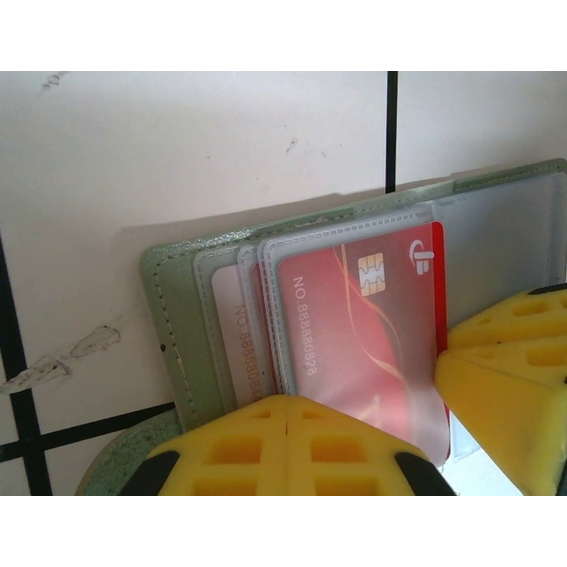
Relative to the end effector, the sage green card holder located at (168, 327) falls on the left.
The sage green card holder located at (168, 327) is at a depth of 8.1 cm.
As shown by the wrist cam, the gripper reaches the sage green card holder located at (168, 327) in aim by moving up.
